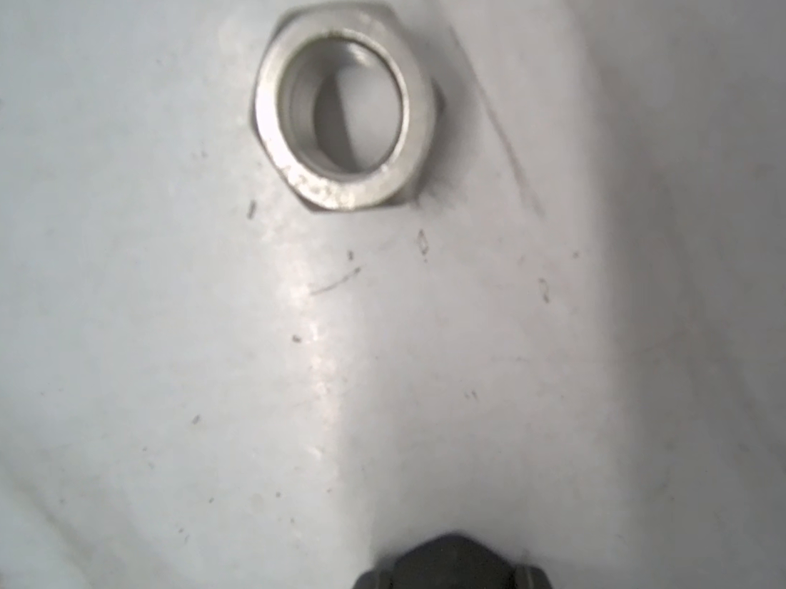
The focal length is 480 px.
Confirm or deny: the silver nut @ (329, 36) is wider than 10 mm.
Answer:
yep
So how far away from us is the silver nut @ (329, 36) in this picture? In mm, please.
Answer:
Approximately 62 mm.
